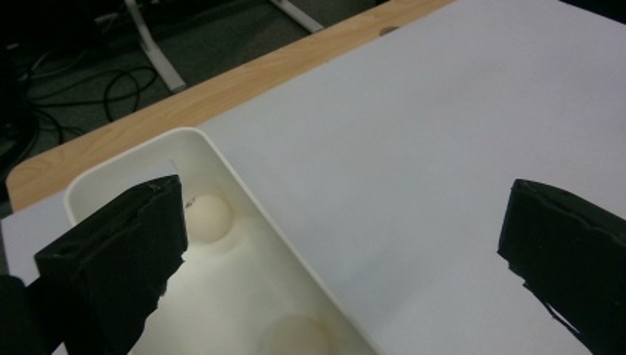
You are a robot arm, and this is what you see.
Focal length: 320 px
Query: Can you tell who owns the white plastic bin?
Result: No, I can't tell who owns it from the photo.
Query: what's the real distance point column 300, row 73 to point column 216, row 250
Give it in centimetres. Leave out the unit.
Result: 29.2
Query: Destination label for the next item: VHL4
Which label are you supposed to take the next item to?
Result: The next item should go to VHL4.
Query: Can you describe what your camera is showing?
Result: My dark gripper fingers are over a table with a white covering and a wooden edge, where a white plastic bin holds pale round objects, and there are cables on the floor beyond.
